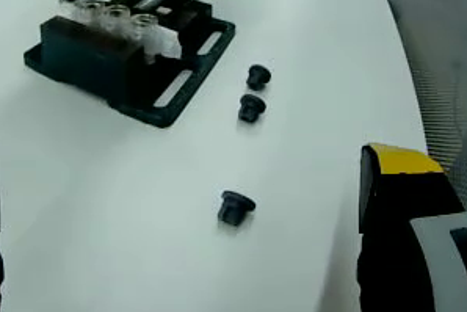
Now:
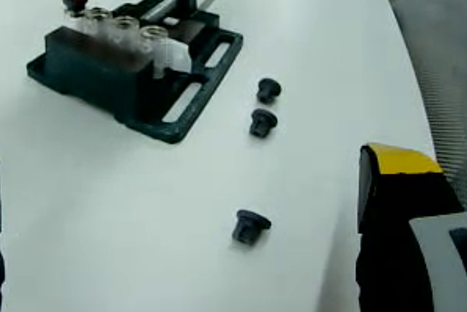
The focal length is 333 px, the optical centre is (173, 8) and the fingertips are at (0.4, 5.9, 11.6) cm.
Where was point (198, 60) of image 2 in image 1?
[189, 47]
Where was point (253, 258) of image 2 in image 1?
[240, 240]
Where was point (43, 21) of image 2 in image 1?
[38, 12]
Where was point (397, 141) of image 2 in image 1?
[396, 140]
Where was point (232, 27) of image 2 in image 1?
[225, 16]
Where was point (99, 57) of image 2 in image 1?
[93, 44]
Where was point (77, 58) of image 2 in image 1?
[72, 46]
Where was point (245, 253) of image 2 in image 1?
[231, 234]
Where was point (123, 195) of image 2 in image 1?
[114, 178]
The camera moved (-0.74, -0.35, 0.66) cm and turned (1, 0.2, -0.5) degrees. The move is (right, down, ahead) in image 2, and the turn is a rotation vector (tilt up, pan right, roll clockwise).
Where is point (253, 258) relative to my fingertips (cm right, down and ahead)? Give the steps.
In image 1: (240, 240)
Lens distortion: too large to triangulate
Estimated depth ≈ 12.2 cm
Right of the camera ≈ 3.9 cm
Down from the camera ≈ 12.0 cm
From the fingertips = (right, down, depth) − fingertips = (3.9, 12.0, 12.2) − (0.4, 5.9, 11.6) = (3.5, 6.1, 0.6) cm
Would closing now pinch that exact spot? no
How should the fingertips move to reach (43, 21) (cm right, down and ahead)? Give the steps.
In image 1: (38, 12)
Lens distortion: small
Corrected for the turn = (38, 12) rotated by (-1, -0.2, 0.5) degrees = (37, 17)
Shift in x = 37 − 43 = -6 px, too small to triangulate
Estimated depth ≈ 33.1 cm
Right of the camera ≈ -13.7 cm
Down from the camera ≈ 1.4 cm
From the fingertips = (right, down, depth) − fingertips = (-13.7, 1.4, 33.1) − (0.4, 5.9, 11.6) = (-14.1, -4.5, 21.5) cm
Would closing now pinch that exact spot? no
